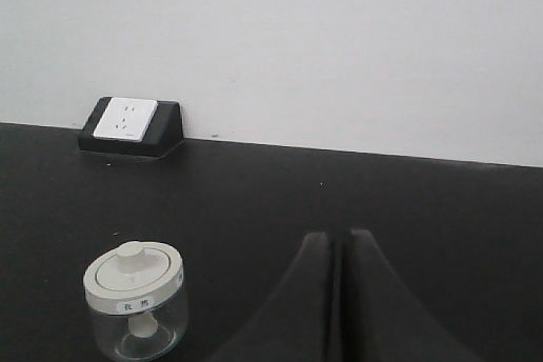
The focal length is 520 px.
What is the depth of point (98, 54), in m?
0.90
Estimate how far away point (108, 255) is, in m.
0.47
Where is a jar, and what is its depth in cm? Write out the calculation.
Location: (134, 283)
Edges: (128, 242), (146, 361)
Apparent span = sqrt((146 - 128)**2 + (361 - 242)**2) = 120 px
Physical span ~ 10.5 cm
Distance from the camera = focal length * physical span / apparent span = 520 * 10.5 / 120 = 45.5 cm
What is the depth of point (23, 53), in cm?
92.6
